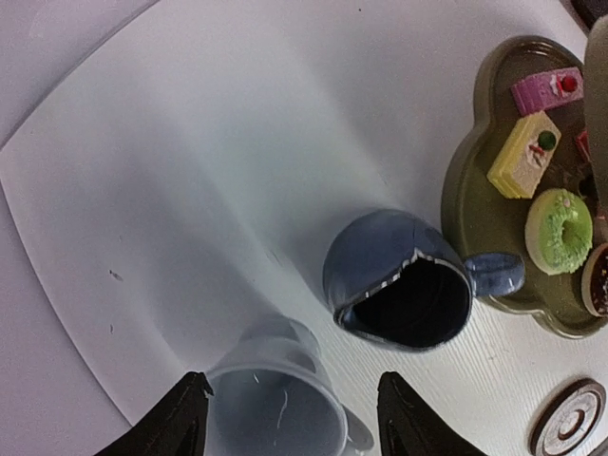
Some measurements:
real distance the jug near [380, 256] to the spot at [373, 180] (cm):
8
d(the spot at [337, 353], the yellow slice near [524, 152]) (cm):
21
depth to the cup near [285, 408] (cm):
18
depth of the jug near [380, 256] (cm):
17
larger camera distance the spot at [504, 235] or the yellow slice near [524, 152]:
spot at [504, 235]
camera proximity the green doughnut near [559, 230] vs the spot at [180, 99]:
green doughnut near [559, 230]
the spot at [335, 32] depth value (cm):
23
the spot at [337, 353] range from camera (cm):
24
